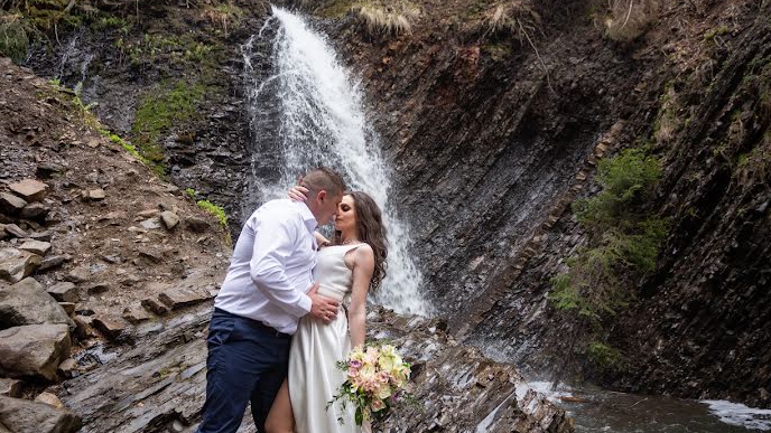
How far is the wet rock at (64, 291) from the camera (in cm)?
576.2
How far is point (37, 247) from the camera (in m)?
6.336
